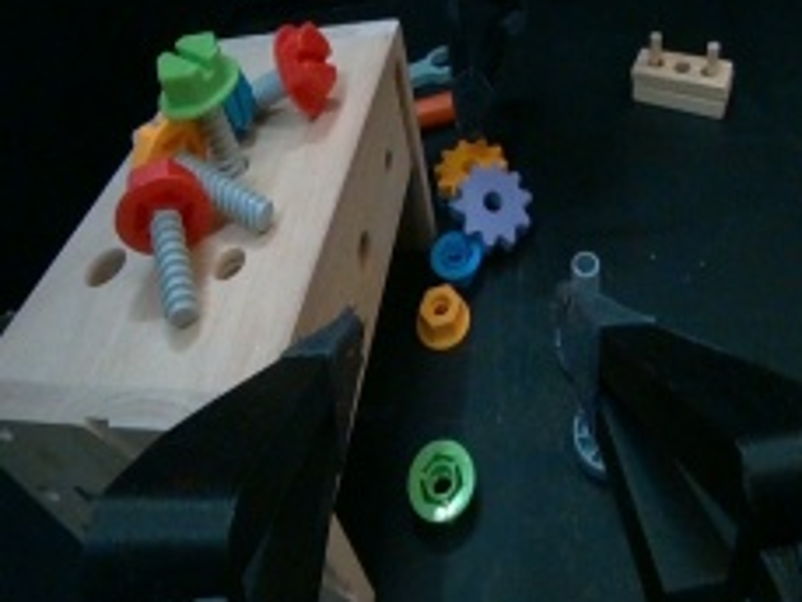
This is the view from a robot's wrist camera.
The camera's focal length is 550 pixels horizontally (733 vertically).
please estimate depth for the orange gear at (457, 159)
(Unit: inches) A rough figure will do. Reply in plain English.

The distance between the lens and the orange gear at (457, 159) is 16 inches.

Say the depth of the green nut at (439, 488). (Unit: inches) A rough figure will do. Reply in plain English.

The green nut at (439, 488) sits 11 inches from the camera.

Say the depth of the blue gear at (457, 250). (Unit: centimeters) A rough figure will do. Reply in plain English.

From where the picture was taken, the blue gear at (457, 250) is about 37 centimeters away.

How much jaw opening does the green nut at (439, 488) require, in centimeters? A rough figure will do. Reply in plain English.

To grasp the green nut at (439, 488), the gripper must open about 3 centimeters.

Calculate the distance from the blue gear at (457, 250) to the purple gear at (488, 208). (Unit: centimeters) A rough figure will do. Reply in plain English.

The estimated distance from the purple gear at (488, 208) to the blue gear at (457, 250) is 4 centimeters.

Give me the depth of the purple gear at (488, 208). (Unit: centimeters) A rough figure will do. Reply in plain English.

The purple gear at (488, 208) lies at roughly 40 centimeters from the camera.

